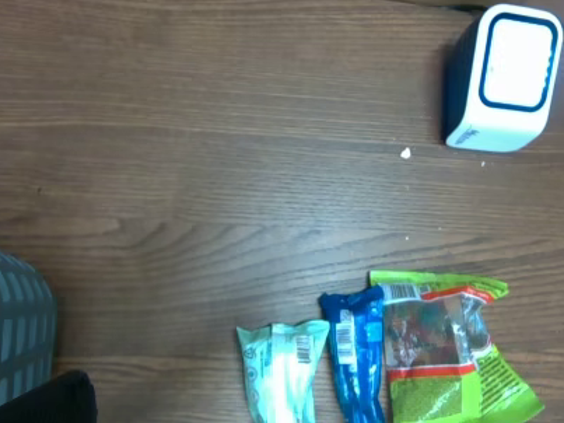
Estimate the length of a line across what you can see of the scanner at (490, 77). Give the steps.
True size ~ 11.0 cm
Opposite edges: (444, 69), (553, 88)
Size in the image = sqrt((553 - 444)**2 + (88 - 69)**2) = 111 px
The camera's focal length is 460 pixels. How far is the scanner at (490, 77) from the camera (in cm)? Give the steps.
Depth = focal length * true size / size in the image = 460 * 11.0 / 111 = 45.6 cm
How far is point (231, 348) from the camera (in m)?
0.424
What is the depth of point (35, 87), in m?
0.412
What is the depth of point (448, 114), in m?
0.475
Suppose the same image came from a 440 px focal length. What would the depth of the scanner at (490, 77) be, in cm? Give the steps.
Depth = focal length * true size / size in the image = 440 * 11.0 / 111 = 43.6 cm
